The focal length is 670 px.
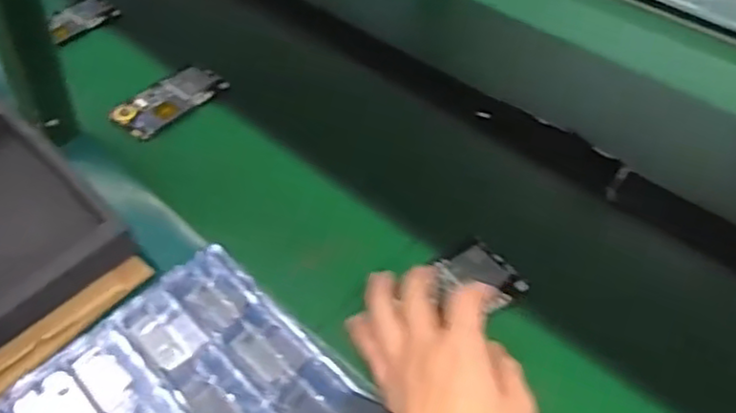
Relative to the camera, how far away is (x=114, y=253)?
0.541m

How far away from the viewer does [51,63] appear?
57.9cm

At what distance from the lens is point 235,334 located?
1.714ft

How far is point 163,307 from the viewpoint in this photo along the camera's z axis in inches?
21.14

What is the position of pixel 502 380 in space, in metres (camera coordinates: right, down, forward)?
(0.083, 0.108, 0.454)

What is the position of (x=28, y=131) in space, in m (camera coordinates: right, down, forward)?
(-0.313, -0.069, 0.587)

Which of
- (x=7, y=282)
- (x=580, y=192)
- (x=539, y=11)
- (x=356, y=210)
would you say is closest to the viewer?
(x=7, y=282)

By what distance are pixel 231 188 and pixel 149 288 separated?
13.9 centimetres

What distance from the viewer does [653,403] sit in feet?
2.098

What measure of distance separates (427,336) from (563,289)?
23.9 centimetres

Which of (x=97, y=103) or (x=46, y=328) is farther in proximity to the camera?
(x=97, y=103)

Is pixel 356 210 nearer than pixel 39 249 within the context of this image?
No

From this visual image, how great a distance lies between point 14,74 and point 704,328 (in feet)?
2.105

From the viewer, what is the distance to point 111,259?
54.2 centimetres

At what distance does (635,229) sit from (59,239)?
1.675 ft

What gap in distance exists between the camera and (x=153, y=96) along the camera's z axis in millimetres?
715

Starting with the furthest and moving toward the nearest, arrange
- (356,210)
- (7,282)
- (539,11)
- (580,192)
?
1. (539,11)
2. (580,192)
3. (356,210)
4. (7,282)

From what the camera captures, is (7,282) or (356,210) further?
(356,210)

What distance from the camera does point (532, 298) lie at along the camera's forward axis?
0.679 metres

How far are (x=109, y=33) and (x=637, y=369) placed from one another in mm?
682

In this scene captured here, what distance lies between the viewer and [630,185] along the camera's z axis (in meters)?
0.668

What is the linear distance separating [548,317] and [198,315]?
331mm

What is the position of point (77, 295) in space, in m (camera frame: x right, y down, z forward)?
(-0.235, 0.071, 0.533)
